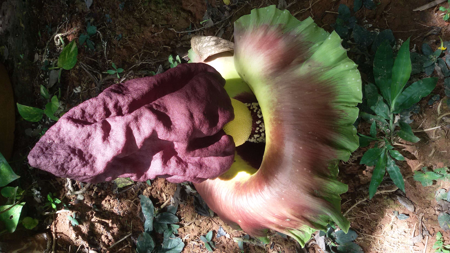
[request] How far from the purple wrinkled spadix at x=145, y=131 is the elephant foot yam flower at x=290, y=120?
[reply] Estimated: 0.159 metres.
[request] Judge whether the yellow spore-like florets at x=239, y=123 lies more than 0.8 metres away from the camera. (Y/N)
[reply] N.
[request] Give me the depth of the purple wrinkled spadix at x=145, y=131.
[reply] I'd say 0.305 metres.
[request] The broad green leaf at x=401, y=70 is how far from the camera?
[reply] Roughly 0.490 metres.
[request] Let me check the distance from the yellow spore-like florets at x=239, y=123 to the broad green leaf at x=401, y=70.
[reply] I get 0.280 metres.
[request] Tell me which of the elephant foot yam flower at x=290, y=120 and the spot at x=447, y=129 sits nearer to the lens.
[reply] The elephant foot yam flower at x=290, y=120 is closest.
